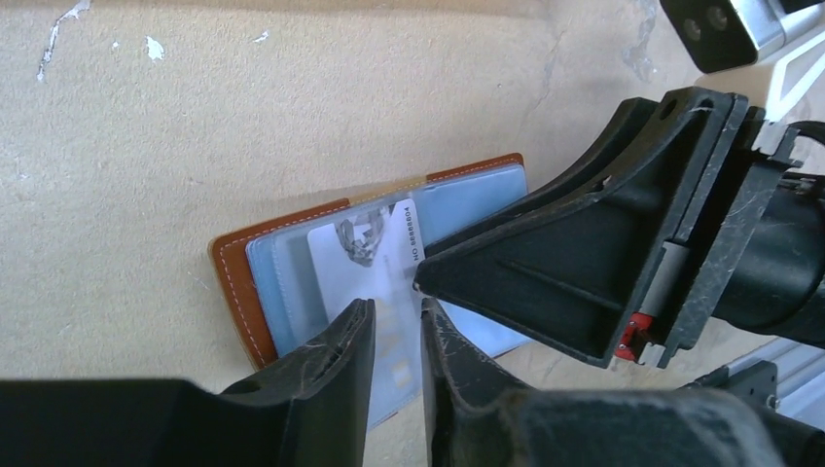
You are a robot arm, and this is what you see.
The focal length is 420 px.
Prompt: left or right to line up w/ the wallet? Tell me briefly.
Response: My answer: left.

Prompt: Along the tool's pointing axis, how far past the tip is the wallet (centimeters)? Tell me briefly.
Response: 1.8 cm along the approach axis.

